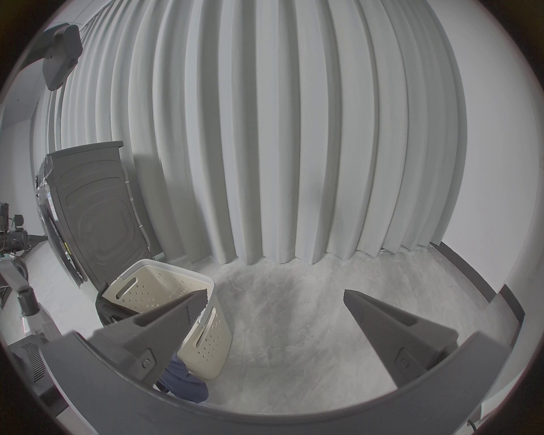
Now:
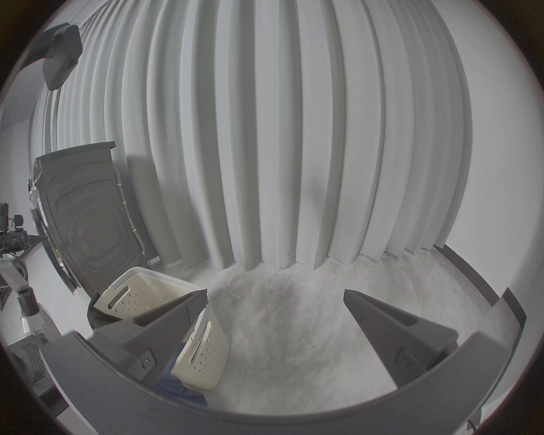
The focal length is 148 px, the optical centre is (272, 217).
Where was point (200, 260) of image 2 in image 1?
[203, 255]
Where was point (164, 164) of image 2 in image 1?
[170, 163]
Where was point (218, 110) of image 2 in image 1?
[222, 113]
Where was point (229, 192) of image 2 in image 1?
[233, 190]
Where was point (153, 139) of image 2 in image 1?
[160, 139]
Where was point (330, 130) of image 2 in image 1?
[326, 132]
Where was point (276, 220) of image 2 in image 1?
[276, 216]
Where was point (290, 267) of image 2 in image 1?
[289, 262]
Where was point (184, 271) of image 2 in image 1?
[188, 266]
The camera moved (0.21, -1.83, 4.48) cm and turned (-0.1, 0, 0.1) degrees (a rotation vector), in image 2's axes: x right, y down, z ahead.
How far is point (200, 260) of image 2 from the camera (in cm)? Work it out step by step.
Match in image 1: (203, 255)
Lens distortion: too large to triangulate
Depth ~ 90.5 cm
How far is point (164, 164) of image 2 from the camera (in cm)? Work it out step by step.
Match in image 1: (170, 163)
Lens distortion: too large to triangulate
Depth ~ 60.8 cm
